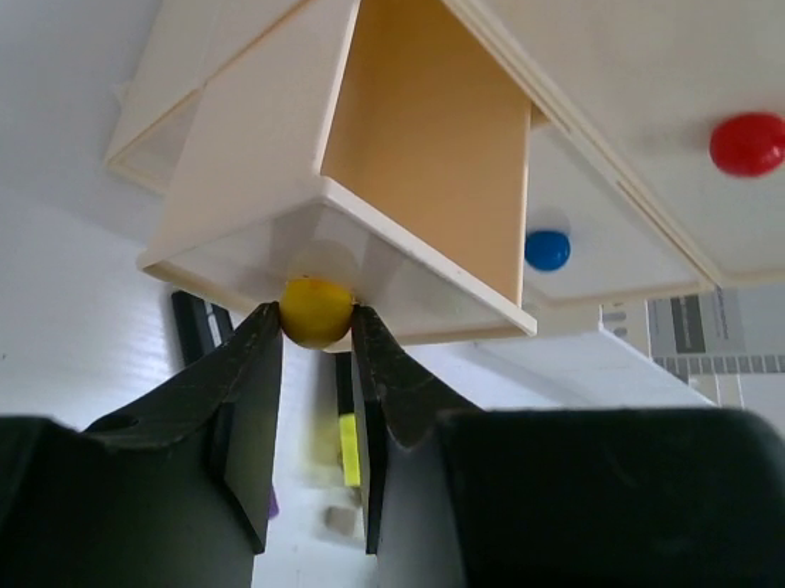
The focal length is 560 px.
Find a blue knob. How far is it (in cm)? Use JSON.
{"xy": [547, 248], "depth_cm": 22.9}
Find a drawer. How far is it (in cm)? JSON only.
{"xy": [362, 135], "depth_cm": 20.5}
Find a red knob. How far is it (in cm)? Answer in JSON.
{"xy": [748, 142], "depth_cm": 15.2}
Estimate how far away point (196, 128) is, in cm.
16.0
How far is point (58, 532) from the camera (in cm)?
4.0
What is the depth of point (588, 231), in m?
0.224
